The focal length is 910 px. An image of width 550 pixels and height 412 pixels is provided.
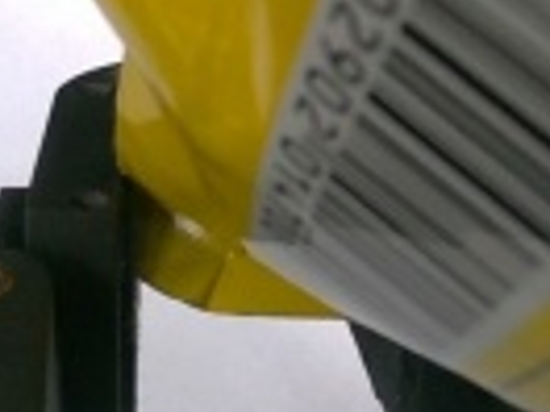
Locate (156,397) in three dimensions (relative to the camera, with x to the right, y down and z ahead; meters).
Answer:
(-0.031, 0.048, 0.234)

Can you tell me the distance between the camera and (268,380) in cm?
23.5

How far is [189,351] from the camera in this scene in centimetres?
24.1

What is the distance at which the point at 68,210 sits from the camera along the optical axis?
0.280 feet

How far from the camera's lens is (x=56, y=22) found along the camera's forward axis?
1.059 ft

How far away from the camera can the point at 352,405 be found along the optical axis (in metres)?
0.23

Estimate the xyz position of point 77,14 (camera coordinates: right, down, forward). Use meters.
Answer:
(-0.073, -0.071, 0.325)

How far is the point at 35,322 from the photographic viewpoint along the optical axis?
70 millimetres

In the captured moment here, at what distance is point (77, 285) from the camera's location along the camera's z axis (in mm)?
83

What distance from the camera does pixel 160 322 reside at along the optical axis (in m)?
0.25

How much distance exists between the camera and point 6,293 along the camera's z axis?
73 mm

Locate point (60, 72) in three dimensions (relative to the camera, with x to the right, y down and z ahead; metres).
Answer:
(-0.075, -0.046, 0.307)
